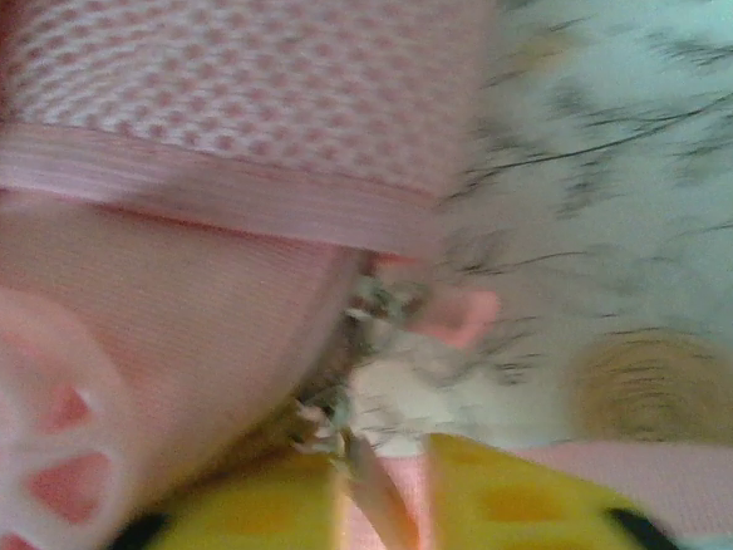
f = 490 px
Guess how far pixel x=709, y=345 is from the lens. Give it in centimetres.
10.5 centimetres
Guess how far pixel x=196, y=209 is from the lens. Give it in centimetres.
7.0 centimetres
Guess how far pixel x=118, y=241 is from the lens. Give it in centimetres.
7.0 centimetres
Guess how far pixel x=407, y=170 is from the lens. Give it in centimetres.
7.6 centimetres
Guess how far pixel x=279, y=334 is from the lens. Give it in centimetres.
7.5 centimetres
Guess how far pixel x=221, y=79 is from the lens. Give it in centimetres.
7.0 centimetres
